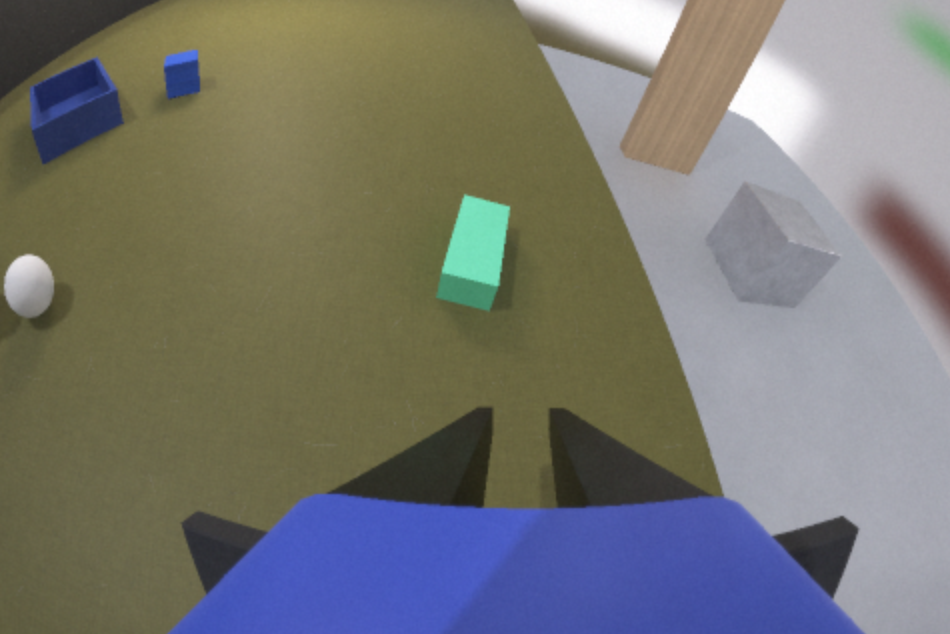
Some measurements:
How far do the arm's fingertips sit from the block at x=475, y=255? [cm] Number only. 15.8
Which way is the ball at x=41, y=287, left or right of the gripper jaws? left
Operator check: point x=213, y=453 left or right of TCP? left
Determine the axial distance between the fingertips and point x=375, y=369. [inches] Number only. 3.4
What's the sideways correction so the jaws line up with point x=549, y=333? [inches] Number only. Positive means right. +0.7
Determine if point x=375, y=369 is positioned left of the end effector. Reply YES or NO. YES.
